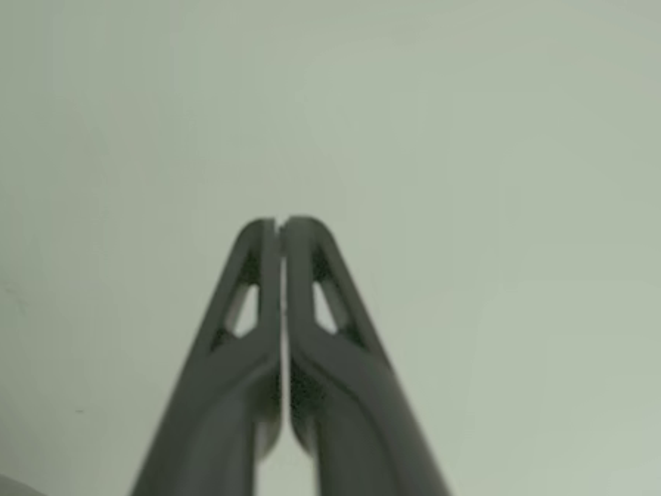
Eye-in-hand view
The camera sees pixel (219, 138) at a depth of 69.0 cm.
In this image, the depth of pixel (84, 350) is roughly 85.4 cm.
Pixel (92, 211) lies at roughly 73.4 cm from the camera.
The distance of pixel (84, 350) from pixel (15, 34) is about 39.6 cm.
The straight-line distance between pixel (92, 211) and pixel (136, 325) is 16.1 cm.
The distance between the lens and pixel (136, 325) is 83.1 cm.
